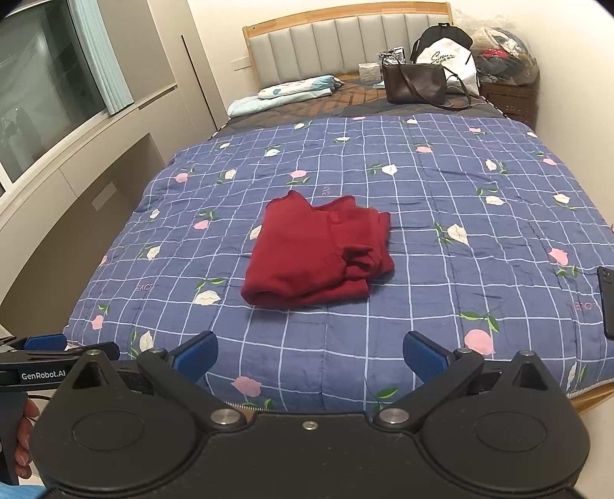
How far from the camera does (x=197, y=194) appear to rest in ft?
2.847

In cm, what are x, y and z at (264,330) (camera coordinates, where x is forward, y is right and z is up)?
(47.0, -7.7, -11.0)

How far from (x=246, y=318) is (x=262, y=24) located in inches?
83.07

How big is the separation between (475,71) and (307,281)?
1.497 m

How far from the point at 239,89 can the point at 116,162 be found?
1.219 m

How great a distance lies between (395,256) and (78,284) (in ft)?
6.190

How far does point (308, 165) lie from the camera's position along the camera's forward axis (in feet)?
2.684

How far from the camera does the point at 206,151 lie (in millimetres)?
1062

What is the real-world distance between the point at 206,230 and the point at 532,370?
0.741 metres

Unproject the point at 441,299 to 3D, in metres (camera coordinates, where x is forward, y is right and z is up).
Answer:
(0.430, 0.212, -0.056)

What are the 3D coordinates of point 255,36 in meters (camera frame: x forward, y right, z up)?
(1.547, -0.392, 1.641)

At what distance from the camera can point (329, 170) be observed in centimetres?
77.8

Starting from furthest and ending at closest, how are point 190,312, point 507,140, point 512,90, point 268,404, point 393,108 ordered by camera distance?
point 512,90, point 393,108, point 507,140, point 190,312, point 268,404

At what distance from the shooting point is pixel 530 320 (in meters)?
0.351

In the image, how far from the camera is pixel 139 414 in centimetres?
5.0

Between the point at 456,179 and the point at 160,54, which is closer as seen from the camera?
the point at 456,179

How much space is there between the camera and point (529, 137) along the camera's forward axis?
714mm

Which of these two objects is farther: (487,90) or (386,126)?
(487,90)

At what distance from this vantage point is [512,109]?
1.452 m

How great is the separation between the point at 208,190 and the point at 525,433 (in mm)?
948

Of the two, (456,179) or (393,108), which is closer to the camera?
(456,179)

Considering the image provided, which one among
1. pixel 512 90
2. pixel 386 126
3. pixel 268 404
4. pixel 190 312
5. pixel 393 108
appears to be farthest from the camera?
pixel 512 90

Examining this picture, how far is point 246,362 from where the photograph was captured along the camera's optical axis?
17.32 inches
